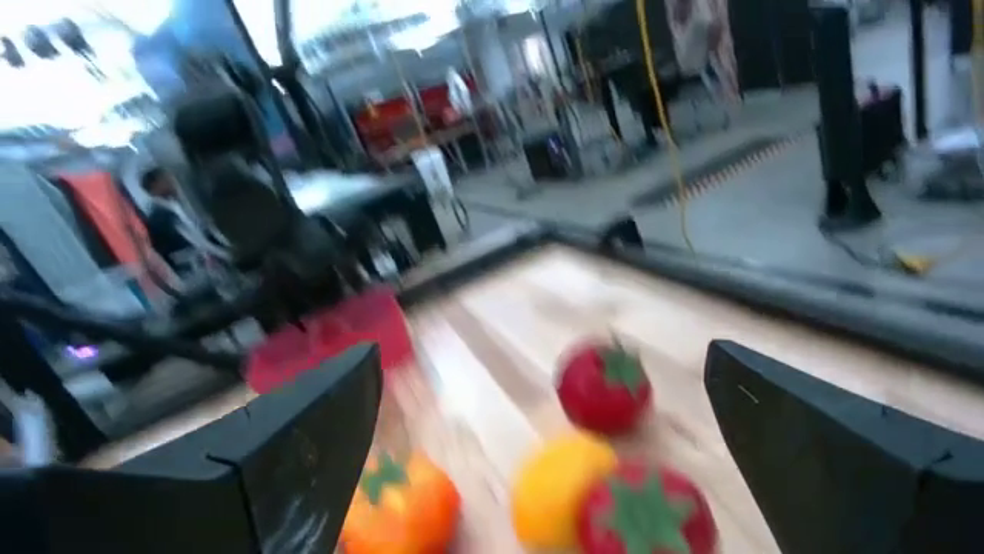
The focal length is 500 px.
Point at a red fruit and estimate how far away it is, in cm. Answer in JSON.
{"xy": [643, 516], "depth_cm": 21.6}
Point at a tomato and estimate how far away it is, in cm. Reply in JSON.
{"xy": [402, 520], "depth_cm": 28.7}
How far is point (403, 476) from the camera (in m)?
0.30
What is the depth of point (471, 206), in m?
5.07
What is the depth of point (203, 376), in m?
0.74
